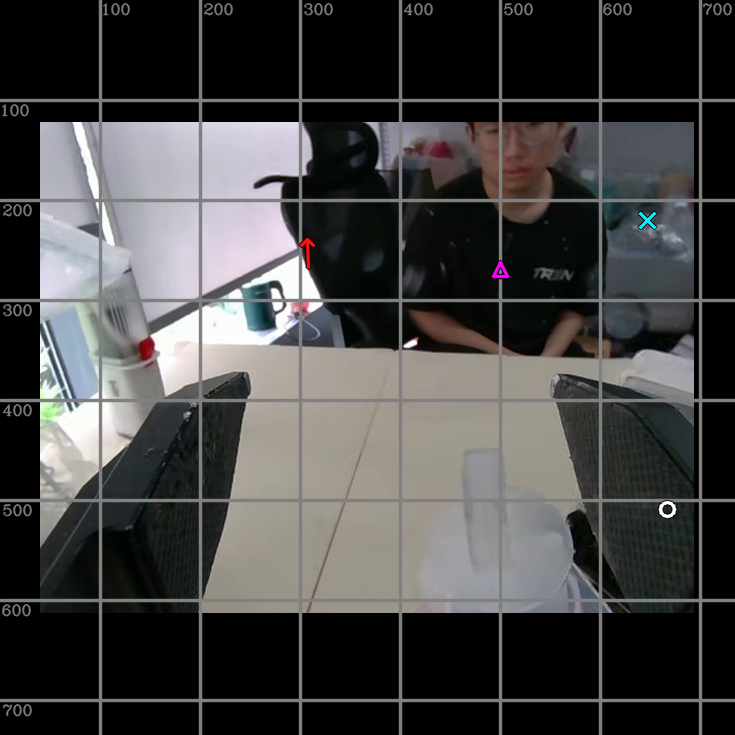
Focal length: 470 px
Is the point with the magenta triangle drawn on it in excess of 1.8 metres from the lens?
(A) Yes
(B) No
B
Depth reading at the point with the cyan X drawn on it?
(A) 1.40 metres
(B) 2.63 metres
A
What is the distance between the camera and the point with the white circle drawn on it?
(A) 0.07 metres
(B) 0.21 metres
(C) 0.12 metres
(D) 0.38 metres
A
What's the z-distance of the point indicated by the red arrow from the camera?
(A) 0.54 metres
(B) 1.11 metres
B
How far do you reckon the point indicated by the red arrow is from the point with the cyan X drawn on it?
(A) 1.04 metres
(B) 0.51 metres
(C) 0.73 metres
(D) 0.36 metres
A
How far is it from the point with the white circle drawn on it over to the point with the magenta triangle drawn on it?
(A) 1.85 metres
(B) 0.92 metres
B
